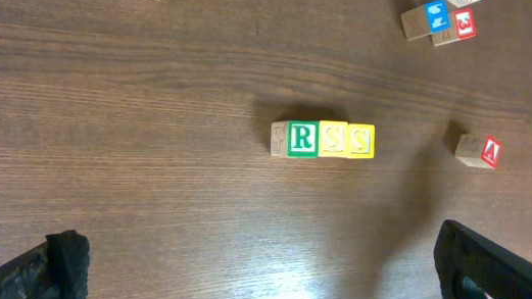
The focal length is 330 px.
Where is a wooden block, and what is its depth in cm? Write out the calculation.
Location: (479, 150)
Edges: (478, 166), (479, 135)
Apparent size = √((479 - 478)² + (166 - 135)²) = 31 px
True size ≈ 3.7 cm
Depth = focal length × true size / apparent size = 330 × 3.7 / 31 = 39.4 cm
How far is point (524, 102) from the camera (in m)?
0.449
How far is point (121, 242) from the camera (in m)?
0.250
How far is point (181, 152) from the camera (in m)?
0.267
